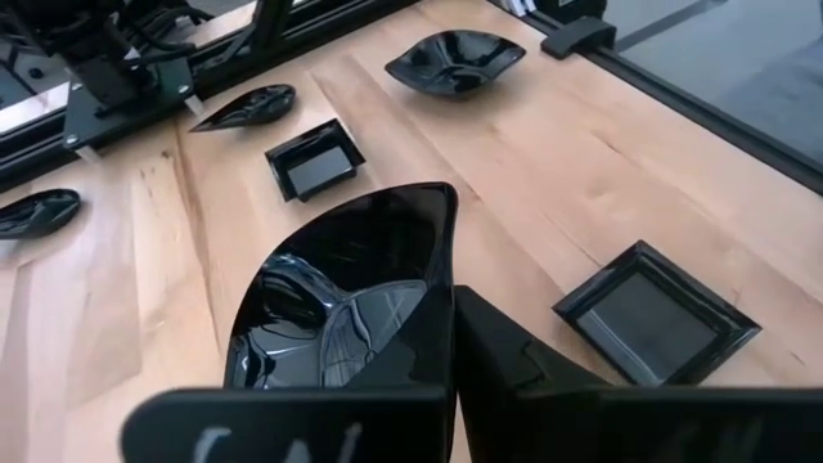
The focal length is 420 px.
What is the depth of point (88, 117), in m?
0.389
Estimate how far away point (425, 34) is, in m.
0.409
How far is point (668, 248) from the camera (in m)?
0.224
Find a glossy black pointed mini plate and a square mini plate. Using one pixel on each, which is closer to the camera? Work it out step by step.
Glossy black pointed mini plate: at (455, 59), depth ≈ 33.3 cm
Square mini plate: at (652, 319), depth ≈ 19.5 cm
Comparison: 19.5 < 33.3
Closer to the camera: square mini plate
